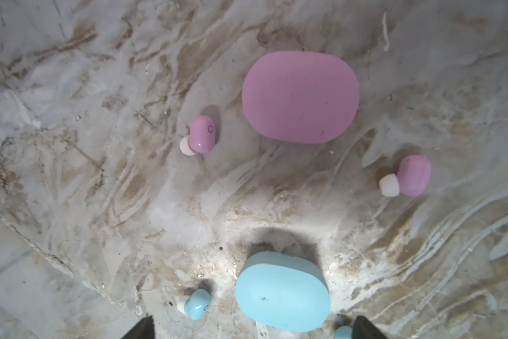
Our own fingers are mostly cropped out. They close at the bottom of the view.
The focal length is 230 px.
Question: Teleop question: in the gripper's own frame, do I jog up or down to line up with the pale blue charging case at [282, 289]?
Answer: Move the gripper down.

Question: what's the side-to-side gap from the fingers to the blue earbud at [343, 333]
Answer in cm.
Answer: It comes to 6.3 cm right.

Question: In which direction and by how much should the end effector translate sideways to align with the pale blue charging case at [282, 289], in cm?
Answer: My estimate is 1.9 cm right.

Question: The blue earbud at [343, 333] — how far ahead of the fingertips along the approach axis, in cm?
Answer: Close to 3.8 cm.

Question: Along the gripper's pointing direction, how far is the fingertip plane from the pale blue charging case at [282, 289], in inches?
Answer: About 1.5 in along the axis.

